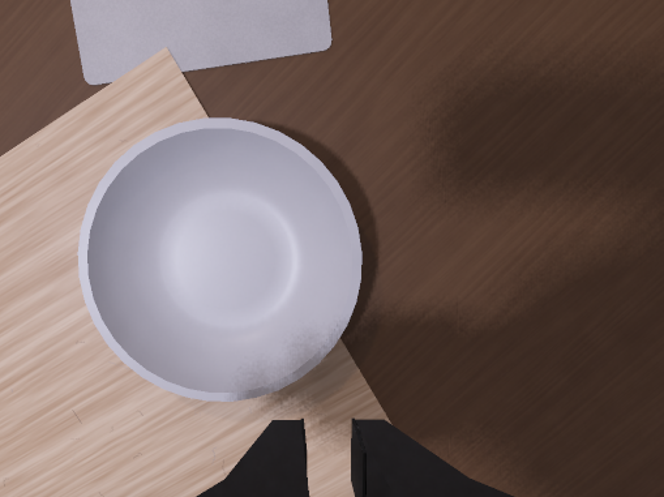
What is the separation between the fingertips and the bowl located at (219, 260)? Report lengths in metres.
0.076 m
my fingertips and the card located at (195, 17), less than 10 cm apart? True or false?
false
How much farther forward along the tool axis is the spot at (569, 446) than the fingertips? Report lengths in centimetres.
5.8 cm
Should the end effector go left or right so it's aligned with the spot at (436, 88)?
right
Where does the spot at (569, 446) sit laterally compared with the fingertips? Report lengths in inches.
right: 3.8 in
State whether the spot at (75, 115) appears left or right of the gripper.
left
